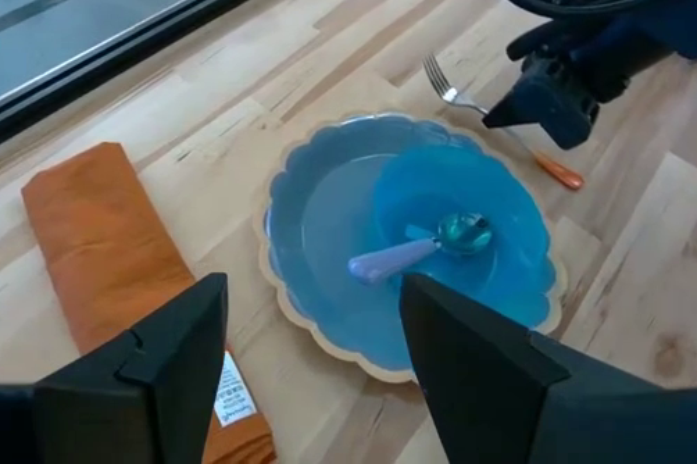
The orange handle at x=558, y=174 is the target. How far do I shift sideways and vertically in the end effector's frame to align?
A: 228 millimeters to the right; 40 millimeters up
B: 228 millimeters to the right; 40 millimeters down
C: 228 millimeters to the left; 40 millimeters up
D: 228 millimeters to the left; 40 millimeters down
B
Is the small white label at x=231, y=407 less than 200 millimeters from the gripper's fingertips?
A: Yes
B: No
A
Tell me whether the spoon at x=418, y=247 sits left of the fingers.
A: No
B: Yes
A
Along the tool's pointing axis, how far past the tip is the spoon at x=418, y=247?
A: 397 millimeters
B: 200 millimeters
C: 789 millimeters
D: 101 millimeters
B
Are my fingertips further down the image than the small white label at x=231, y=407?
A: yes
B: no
B
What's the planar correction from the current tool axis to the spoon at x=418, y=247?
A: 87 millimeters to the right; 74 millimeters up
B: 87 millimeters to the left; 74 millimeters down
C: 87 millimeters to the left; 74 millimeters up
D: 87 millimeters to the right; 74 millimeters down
D
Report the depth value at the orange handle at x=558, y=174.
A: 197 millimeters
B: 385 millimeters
B
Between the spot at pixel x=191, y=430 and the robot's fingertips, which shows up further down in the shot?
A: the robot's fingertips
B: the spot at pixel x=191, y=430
B
